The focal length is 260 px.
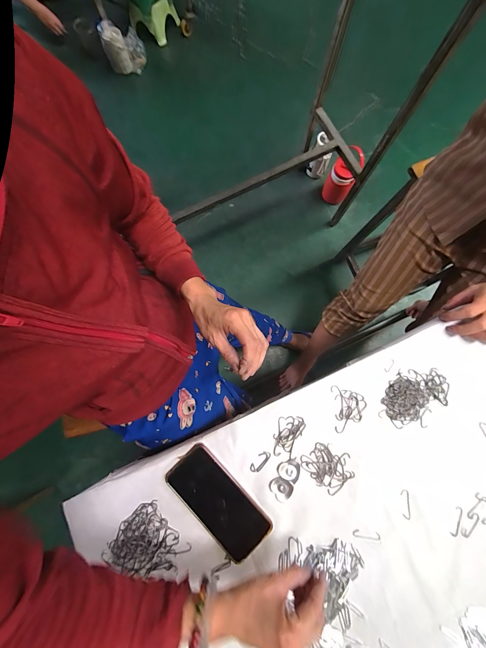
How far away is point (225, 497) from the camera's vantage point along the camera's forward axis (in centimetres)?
39.5

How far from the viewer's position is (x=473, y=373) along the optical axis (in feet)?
1.421

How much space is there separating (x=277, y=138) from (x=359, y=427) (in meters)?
1.340

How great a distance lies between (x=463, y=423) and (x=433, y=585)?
243 millimetres

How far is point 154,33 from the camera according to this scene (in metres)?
1.215

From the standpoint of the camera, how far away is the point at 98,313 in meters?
0.266

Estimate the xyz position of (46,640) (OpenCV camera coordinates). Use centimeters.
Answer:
(-18.0, 29.0, 23.4)

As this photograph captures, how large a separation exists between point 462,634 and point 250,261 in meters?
1.197

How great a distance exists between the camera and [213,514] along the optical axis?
389mm

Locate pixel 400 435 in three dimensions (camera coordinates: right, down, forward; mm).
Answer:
(257, 182, 417)

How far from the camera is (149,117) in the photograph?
1368 millimetres

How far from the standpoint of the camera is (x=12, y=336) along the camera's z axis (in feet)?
0.659

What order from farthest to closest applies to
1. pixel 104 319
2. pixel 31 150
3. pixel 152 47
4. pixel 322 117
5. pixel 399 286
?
1. pixel 152 47
2. pixel 322 117
3. pixel 399 286
4. pixel 104 319
5. pixel 31 150

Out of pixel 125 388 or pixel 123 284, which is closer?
pixel 123 284

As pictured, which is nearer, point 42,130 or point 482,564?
point 42,130

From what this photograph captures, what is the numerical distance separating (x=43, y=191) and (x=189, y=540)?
0.478m

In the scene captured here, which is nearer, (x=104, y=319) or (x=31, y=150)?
(x=31, y=150)

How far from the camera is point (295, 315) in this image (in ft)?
4.066

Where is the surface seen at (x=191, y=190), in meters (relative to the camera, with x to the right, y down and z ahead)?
(-0.303, -0.786, 1.508)

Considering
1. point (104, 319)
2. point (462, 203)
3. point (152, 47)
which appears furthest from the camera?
point (152, 47)

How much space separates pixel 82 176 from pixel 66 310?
0.119 metres

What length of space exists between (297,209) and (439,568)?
1345 millimetres

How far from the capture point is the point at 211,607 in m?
0.279
